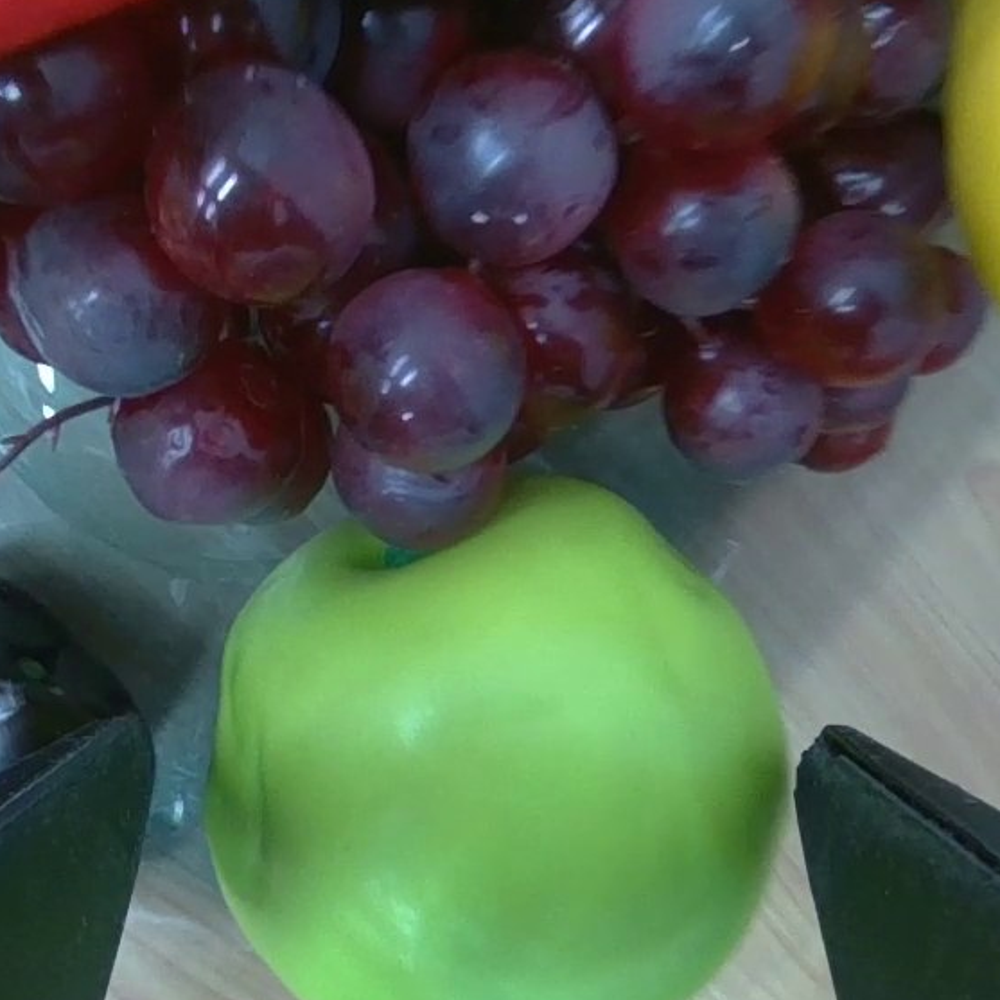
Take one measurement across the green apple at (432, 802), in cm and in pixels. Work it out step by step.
Real span ≈ 7.4 cm
Endpoints: (214, 859), (779, 713)
Apparent span = √((779 − 214)² + (859 − 713)²) = 584 px
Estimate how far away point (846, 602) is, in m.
0.211
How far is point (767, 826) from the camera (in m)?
0.144
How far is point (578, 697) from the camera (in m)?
0.132
